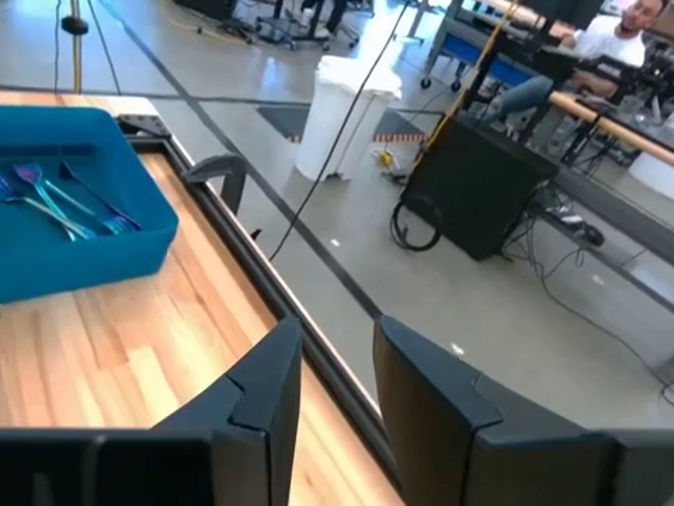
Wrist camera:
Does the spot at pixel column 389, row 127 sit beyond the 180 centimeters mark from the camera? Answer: yes
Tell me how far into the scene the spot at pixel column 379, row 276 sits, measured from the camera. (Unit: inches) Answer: The depth is 81.8 inches.
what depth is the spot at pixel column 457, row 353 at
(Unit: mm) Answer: Looks like 1860 millimeters.
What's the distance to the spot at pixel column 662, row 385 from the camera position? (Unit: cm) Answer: Close to 219.3 centimeters.
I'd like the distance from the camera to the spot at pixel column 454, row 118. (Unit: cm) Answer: Roughly 230.0 centimeters.
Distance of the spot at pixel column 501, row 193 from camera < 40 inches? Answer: no
